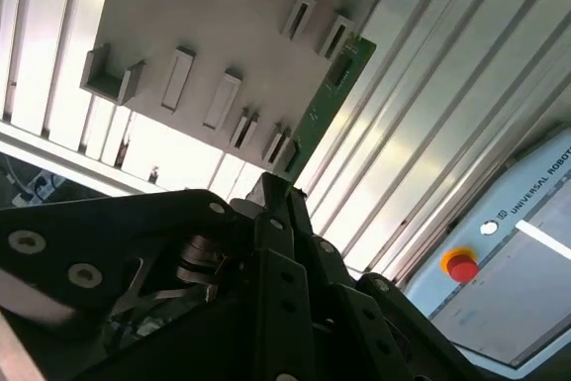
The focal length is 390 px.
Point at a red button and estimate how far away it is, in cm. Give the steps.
Pixel: (462, 266)
Edges: (451, 257), (472, 278)
Span in the image = √((472 - 451)² + (278 - 257)²) = 30 px
Actual span ≈ 3.0 cm
Distance = focal length · actual span / span in the image = 390 · 3.0 / 30 = 39.0 cm
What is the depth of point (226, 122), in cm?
38.3
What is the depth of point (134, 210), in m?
0.10
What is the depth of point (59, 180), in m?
1.32
